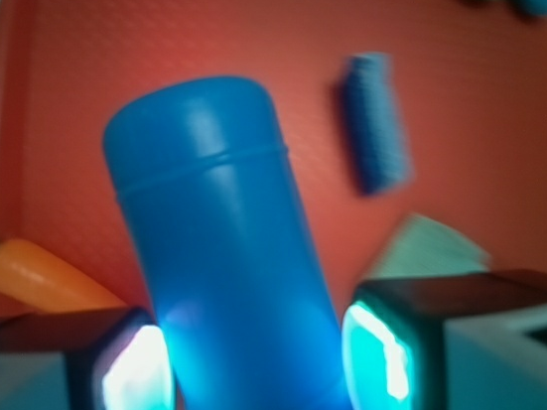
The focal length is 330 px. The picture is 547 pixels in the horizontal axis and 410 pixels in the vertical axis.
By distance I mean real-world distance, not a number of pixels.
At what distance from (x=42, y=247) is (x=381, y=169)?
0.187 meters

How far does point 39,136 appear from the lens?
0.556 feet

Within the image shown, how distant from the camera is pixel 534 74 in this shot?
210 mm

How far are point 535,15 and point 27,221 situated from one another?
1.143ft

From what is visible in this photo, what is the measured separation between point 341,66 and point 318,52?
0.016 m

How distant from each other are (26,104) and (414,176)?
0.226 meters

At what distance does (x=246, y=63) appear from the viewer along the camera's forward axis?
185 millimetres

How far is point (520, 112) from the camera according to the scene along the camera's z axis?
0.681 ft

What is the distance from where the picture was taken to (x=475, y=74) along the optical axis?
8.00 inches

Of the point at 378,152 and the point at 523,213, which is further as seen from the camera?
the point at 523,213

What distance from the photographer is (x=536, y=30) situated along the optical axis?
0.210 meters

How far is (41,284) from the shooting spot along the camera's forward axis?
0.151m

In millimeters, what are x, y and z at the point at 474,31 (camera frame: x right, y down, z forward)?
(128, -110, 203)

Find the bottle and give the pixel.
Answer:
(227, 269)

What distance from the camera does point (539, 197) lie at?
209 millimetres

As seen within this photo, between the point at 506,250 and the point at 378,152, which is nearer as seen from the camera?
the point at 378,152

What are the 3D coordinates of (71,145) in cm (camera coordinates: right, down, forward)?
(-11.1, -3.3, 17.2)

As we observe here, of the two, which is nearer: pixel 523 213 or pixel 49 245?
pixel 49 245
